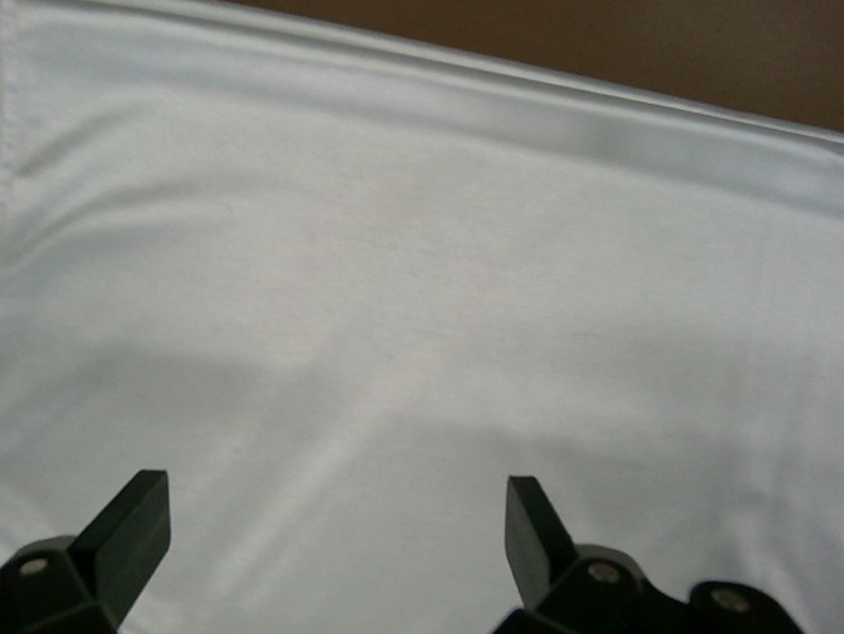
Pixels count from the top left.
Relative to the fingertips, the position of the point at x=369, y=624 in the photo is lower.
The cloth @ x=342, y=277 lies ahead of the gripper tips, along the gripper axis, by 16.3 centimeters.
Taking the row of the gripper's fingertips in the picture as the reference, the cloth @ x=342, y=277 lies above it.
